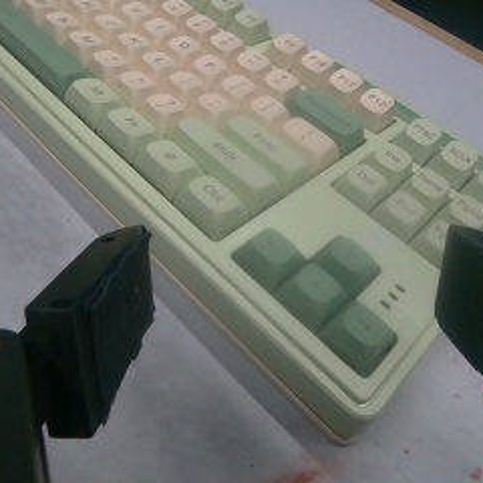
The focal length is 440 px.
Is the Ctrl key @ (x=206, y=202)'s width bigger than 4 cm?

no

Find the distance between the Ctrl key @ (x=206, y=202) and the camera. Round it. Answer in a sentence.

In camera coordinates, the Ctrl key @ (x=206, y=202) has a depth of 15 cm.

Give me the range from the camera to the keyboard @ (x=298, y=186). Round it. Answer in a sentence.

The estimated depth of the keyboard @ (x=298, y=186) from the camera is 17 cm.

